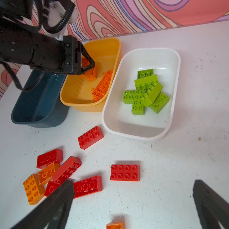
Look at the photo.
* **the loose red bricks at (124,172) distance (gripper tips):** 205 mm
